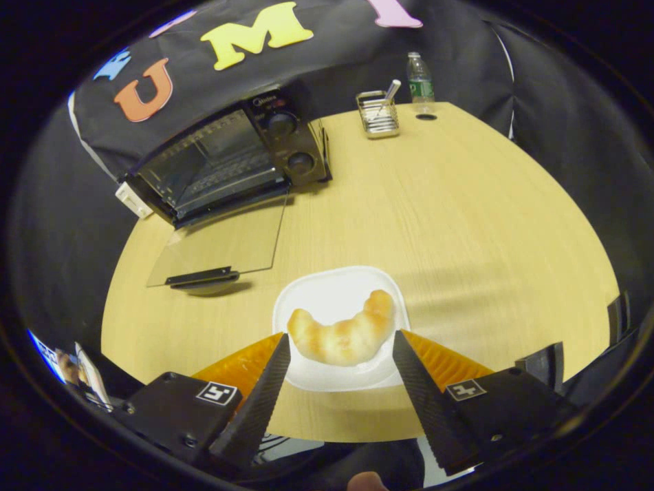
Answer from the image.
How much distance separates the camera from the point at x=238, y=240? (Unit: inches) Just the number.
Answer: 13.1
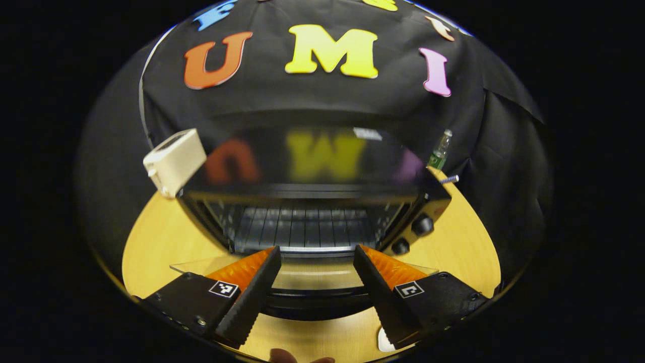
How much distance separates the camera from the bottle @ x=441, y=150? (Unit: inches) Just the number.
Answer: 16.0
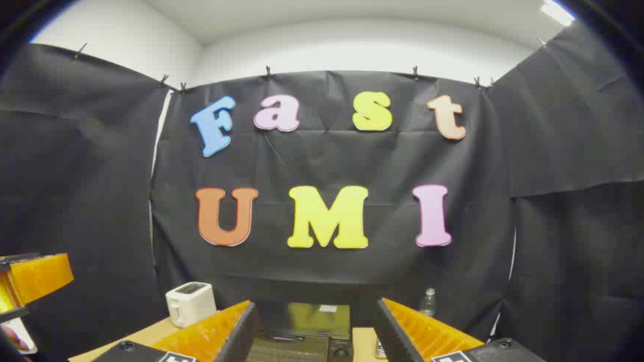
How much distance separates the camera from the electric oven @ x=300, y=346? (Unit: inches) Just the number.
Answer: 17.2
